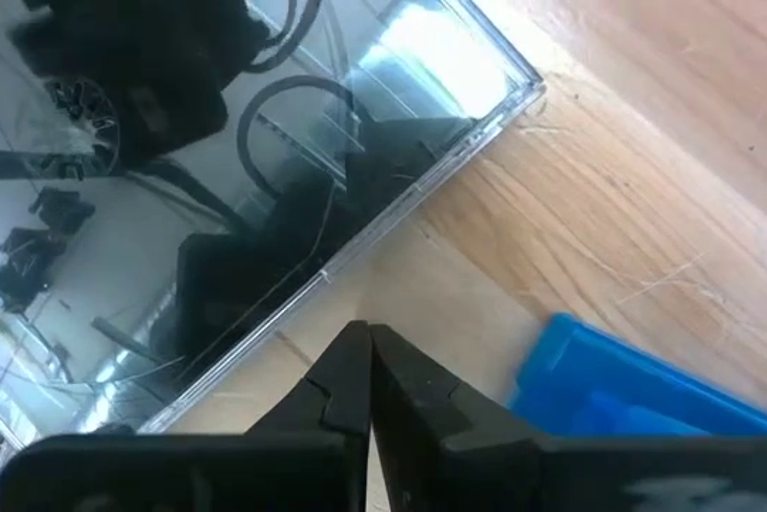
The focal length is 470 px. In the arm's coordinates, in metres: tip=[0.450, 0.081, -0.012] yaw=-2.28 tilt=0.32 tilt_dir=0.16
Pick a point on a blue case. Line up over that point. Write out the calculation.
Blue case: pixel (598, 390)
Going straight down, the gripper lands at: (373, 331)
Gap right in the picture ≈ 0.048 m
Gap up in the picture ≈ -0.005 m
Picture right, in the arm's axes = (cos(yaw), sin(yaw)) = (cos(-2.28), sin(-2.28)) = (-0.651, -0.759)
Picture up, in the arm's axes = (-sin(yaw), cos(yaw)) = (0.759, -0.651)
Move = gap right × picture right + gap up × picture up = 0.048 × (-0.651, -0.759) + (-0.005) × (0.759, -0.651) = (-0.035, -0.033) m
New position = tip + move = (0.450, 0.081) + (-0.035, -0.033) = (0.415, 0.048) m
Length of the move = √((-0.035)² + (-0.033)²) = 0.048 m
Lined up already (within 0.02 m)? 0.048 ≥ 0.02, so no
